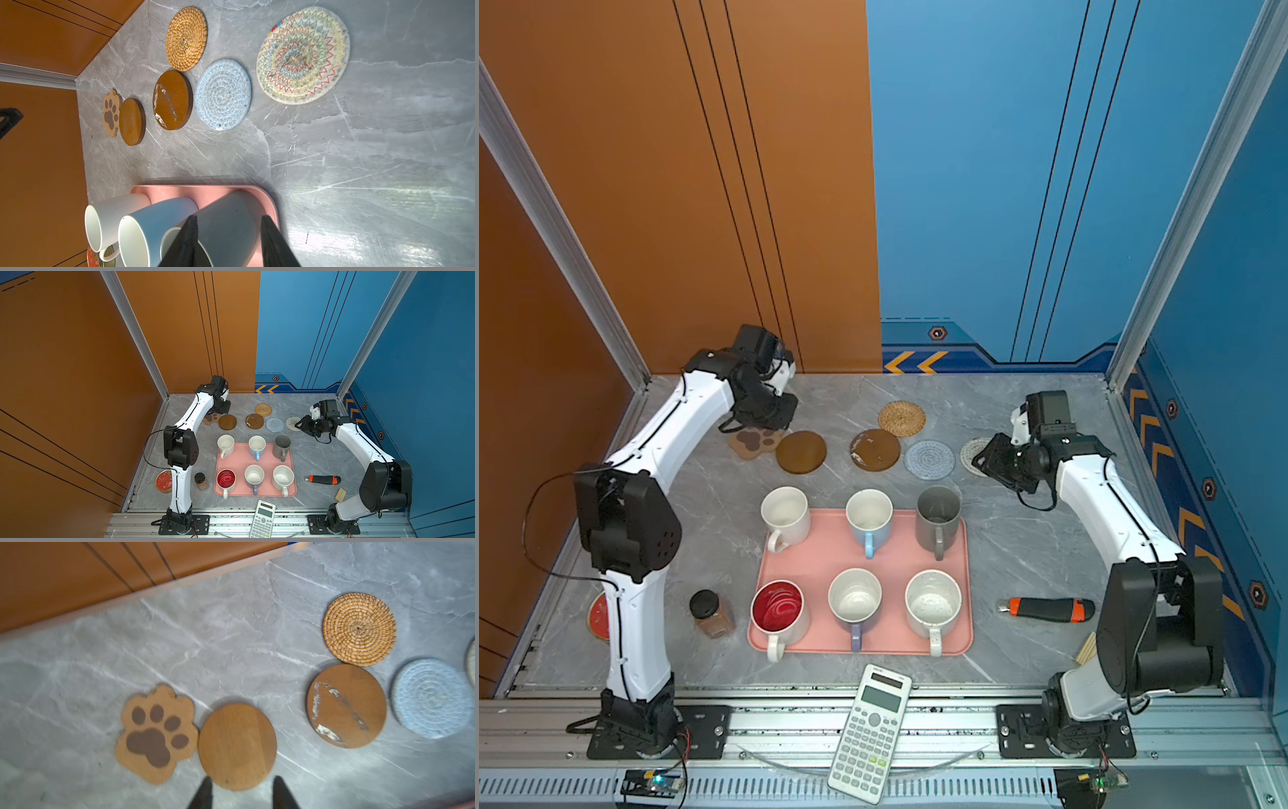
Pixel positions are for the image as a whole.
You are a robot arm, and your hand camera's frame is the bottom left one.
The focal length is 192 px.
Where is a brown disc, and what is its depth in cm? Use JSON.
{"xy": [237, 746], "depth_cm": 26.4}
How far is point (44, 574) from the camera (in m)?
0.251
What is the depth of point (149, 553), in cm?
27.0
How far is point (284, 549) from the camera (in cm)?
31.2
